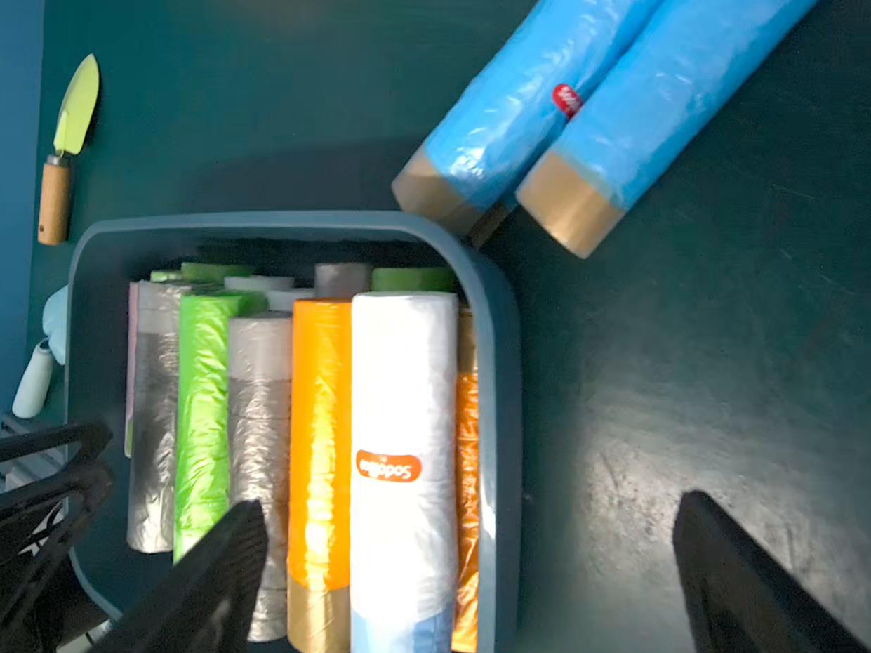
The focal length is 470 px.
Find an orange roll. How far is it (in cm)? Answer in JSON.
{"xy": [466, 387], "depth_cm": 20.1}
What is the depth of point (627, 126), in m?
0.19
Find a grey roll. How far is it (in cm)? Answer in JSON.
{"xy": [340, 279], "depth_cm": 26.1}
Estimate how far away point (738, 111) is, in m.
0.21
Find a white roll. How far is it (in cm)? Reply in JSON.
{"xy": [260, 281], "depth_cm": 30.0}
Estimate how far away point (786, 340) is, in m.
0.20
